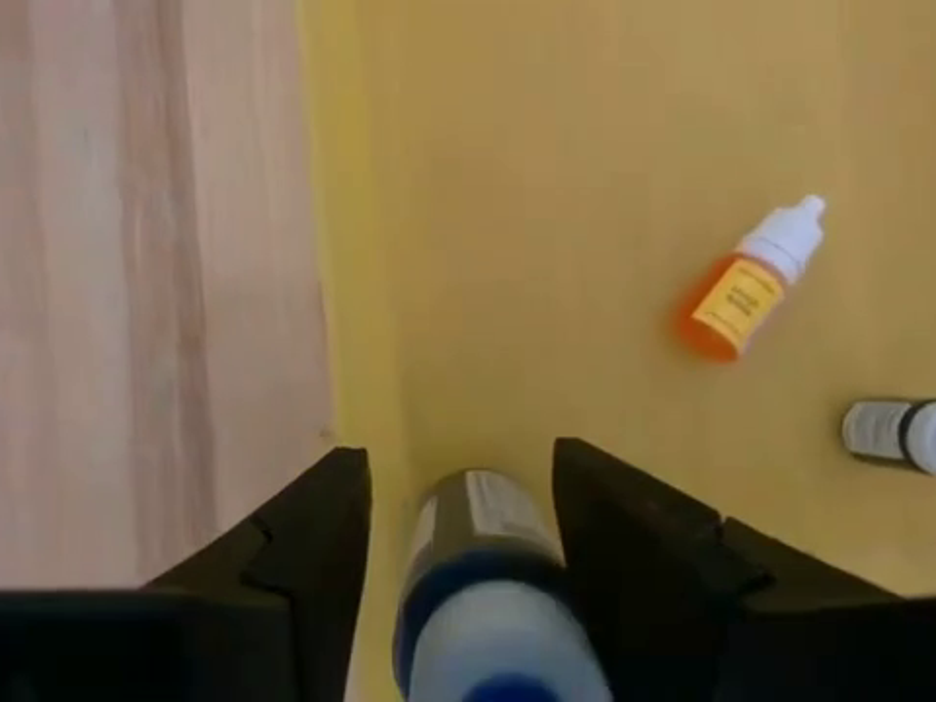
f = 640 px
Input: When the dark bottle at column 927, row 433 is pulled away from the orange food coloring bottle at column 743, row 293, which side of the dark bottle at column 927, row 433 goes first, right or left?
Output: Right.
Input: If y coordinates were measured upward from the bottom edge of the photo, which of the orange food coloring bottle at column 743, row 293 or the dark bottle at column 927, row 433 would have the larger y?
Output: The orange food coloring bottle.
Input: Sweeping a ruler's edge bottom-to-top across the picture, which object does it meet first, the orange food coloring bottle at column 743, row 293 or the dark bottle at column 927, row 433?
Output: The dark bottle.
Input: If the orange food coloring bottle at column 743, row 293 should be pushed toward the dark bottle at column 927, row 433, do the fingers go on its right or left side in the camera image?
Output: Left.
